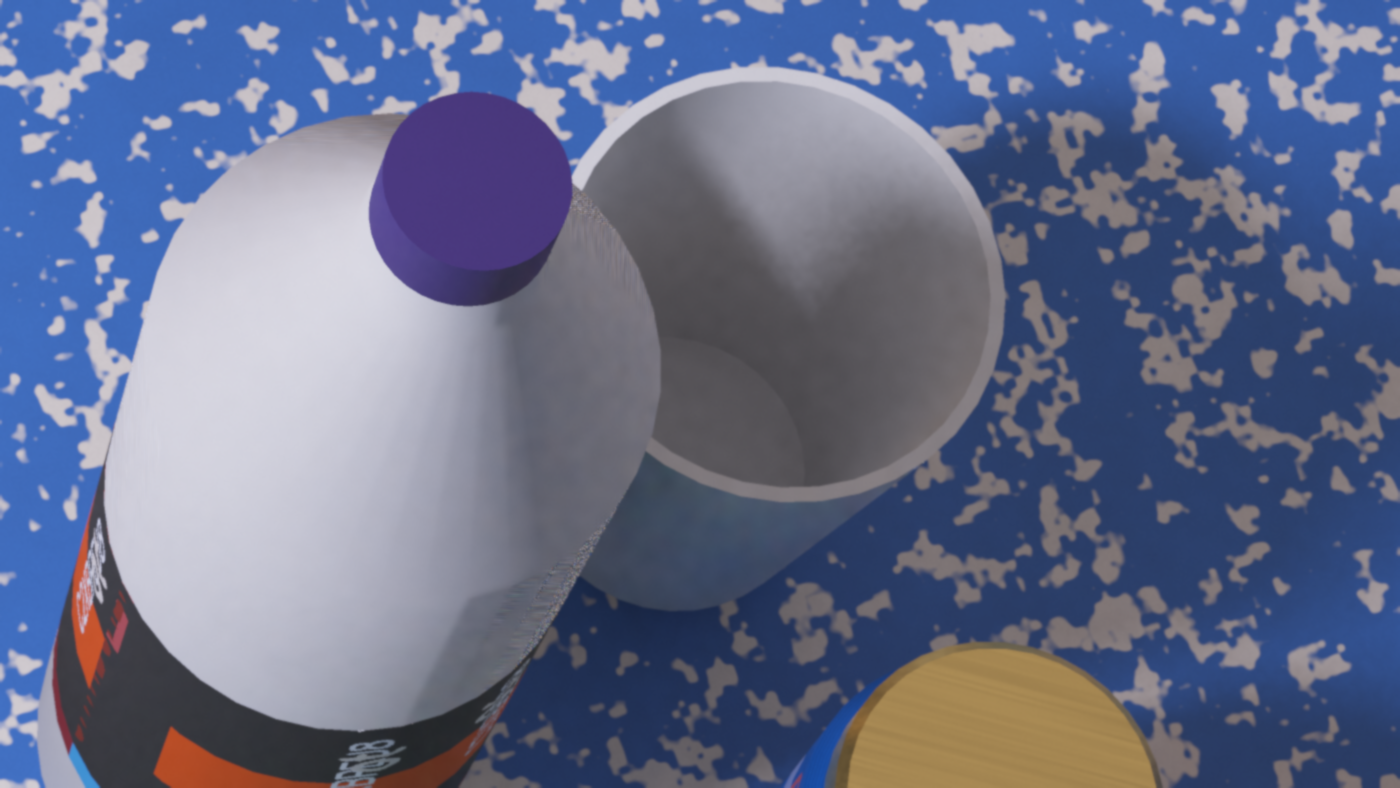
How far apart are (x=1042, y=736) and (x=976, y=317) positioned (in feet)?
0.319

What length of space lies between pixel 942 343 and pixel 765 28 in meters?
0.139

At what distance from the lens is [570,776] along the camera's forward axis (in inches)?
44.38

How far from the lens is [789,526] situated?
105.9 centimetres

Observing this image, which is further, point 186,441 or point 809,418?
point 809,418

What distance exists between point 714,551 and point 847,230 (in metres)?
0.074

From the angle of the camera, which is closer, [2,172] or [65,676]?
[65,676]

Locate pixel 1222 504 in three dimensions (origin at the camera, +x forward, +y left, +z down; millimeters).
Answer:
(1178, -115, 24)

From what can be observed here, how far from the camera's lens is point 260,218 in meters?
0.878

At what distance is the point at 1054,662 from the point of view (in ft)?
3.327

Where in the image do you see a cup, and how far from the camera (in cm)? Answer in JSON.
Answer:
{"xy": [785, 320], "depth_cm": 114.1}

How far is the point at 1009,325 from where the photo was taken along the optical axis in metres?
1.182

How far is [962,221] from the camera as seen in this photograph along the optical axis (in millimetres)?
1066

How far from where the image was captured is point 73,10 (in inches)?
45.84

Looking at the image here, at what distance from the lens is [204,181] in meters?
1.157

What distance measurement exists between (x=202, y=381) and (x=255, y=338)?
0.053 ft

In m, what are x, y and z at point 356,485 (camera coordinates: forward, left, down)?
(0.871, 0.056, 0.015)

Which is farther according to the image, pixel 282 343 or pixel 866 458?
pixel 866 458
